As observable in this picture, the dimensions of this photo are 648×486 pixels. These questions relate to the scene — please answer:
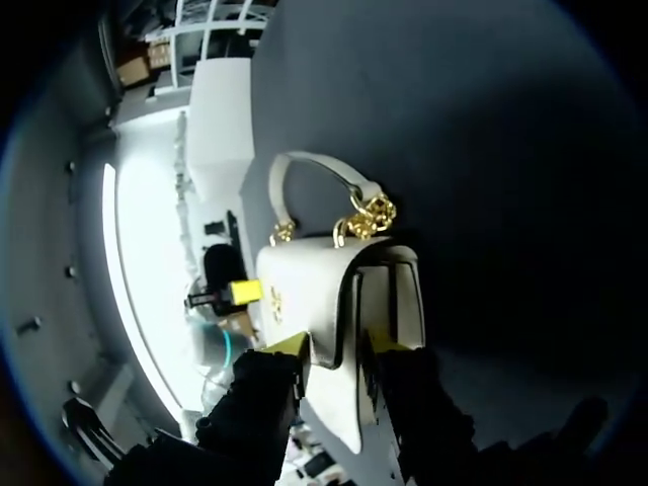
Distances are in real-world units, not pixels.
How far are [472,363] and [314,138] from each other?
206mm

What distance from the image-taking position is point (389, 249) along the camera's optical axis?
0.332ft

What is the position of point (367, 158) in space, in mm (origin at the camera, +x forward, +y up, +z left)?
(125, 58, -20)

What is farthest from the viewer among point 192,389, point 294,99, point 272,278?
point 192,389

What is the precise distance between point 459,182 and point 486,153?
19mm

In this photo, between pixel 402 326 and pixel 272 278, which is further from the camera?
pixel 272 278

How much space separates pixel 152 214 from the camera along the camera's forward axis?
1533 mm

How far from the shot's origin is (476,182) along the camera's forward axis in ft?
0.234

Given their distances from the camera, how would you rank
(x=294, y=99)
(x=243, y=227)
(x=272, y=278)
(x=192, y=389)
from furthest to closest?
(x=192, y=389) > (x=243, y=227) > (x=294, y=99) > (x=272, y=278)

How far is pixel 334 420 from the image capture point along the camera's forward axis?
10.8cm

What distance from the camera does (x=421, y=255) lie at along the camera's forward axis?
0.347ft

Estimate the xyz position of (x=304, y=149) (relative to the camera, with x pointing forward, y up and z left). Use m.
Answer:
(0.197, 0.102, 0.030)

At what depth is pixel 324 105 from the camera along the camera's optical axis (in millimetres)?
151

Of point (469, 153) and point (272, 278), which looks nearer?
point (469, 153)

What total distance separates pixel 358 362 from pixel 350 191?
8.8 centimetres

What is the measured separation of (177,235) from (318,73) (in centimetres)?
210.8

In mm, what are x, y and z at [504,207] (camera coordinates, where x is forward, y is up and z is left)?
(63, 17, -66)

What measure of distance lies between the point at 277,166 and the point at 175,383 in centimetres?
299.0

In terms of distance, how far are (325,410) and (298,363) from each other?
0.076m

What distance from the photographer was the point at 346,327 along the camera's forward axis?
0.091 m

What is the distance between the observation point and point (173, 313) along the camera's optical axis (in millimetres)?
1708

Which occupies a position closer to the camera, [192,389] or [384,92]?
[384,92]

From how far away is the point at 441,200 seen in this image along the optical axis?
0.089 m
